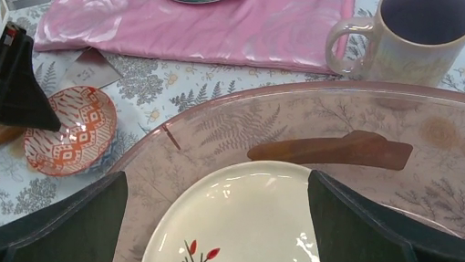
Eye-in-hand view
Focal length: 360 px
If the camera swivels sideways, in which direction, left or right, does the small patterned bowl at (62, 152) get centred before it is lost? Answer: left
Moving the wooden handle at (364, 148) which way, left or right, would make it more off-centre in the picture? Answer: right
